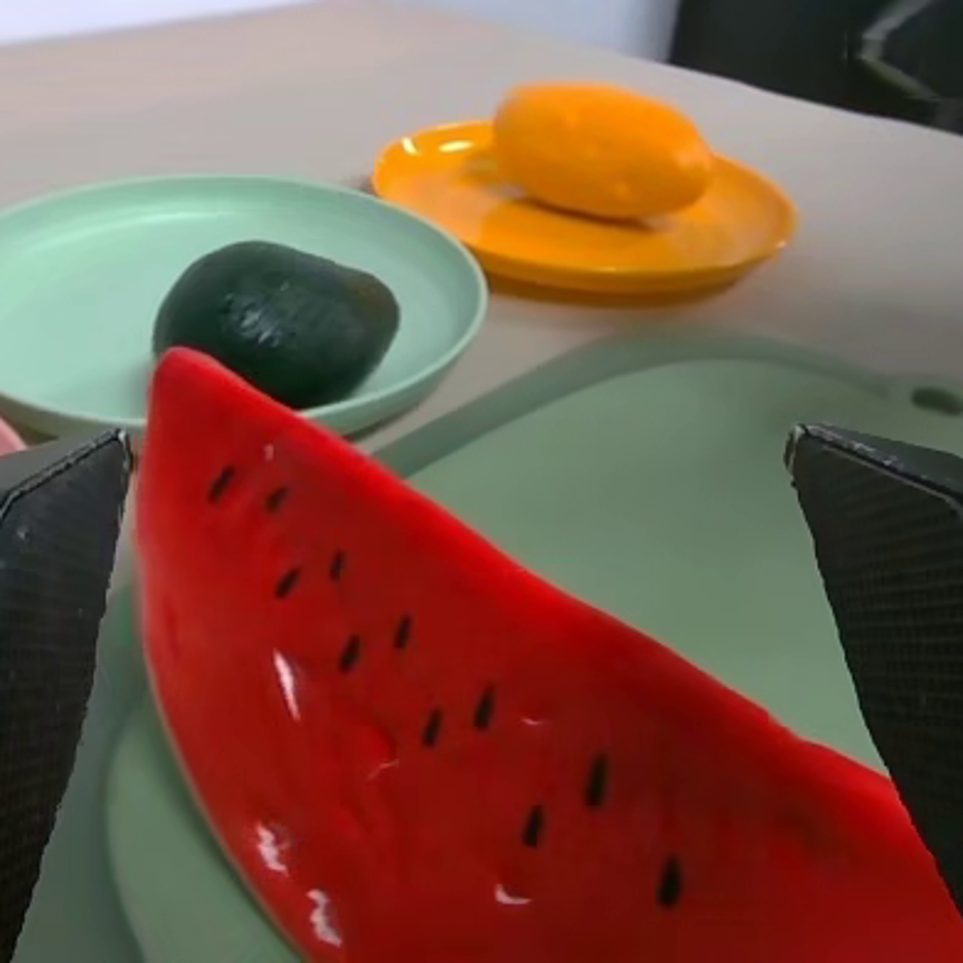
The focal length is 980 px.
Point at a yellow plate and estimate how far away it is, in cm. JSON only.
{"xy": [437, 173], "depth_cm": 48.2}
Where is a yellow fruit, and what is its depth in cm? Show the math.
Position in the image: (589, 149)
Endpoints: (496, 145), (713, 159)
Apparent size = sqrt((713 - 496)^2 + (159 - 145)^2) = 217 px
True size ≈ 9.5 cm
Distance from the camera = focal length * true size / apparent size = 980 * 9.5 / 217 = 42.9 cm
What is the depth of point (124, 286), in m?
0.36
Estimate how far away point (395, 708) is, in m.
0.14
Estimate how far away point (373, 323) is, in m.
0.29
